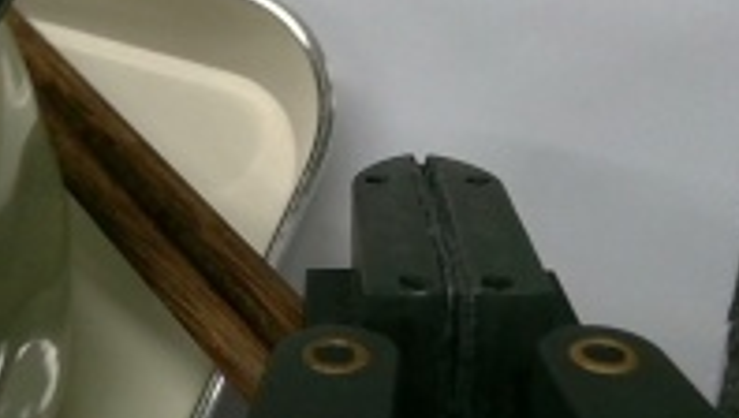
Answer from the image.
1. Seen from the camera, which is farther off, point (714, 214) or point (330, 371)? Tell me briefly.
My answer is point (714, 214).
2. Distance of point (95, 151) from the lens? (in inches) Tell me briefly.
Somewhere near 4.8 in.
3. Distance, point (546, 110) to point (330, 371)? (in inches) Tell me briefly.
Straight line: 3.5 in.
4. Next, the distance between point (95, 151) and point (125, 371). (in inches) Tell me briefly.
About 1.4 in apart.
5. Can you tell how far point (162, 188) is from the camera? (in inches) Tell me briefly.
It's roughly 4.6 in from the lens.
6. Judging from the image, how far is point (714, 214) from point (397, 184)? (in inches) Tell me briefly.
I'd say 2.3 in.
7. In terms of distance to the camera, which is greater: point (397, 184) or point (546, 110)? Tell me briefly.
point (546, 110)
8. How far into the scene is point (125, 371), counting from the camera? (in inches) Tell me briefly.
About 5.1 in from the camera.
